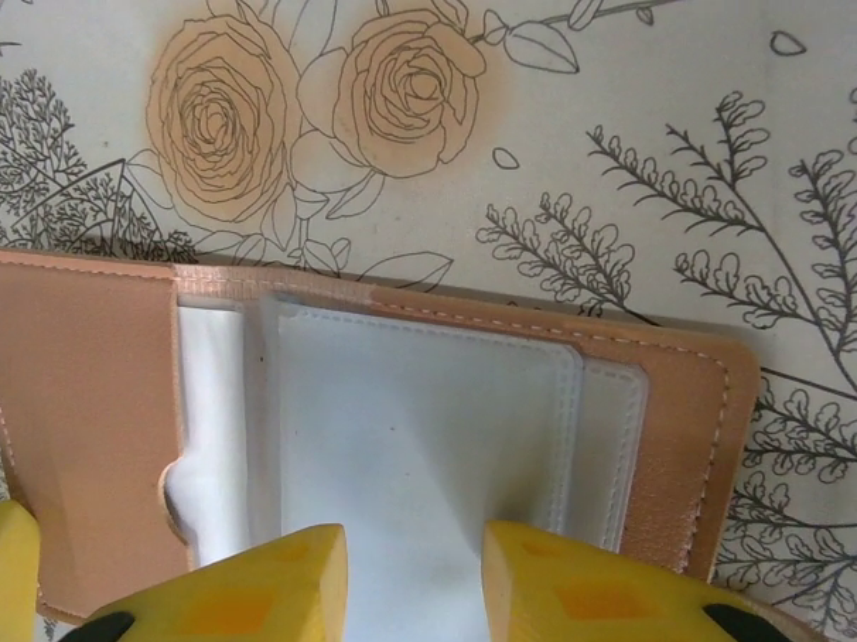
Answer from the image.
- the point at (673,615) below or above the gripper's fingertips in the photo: below
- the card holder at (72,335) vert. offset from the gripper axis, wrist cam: 0.9 inches up
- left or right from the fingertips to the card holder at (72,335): left
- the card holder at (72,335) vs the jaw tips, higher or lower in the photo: higher
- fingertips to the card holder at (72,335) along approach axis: 1.6 inches
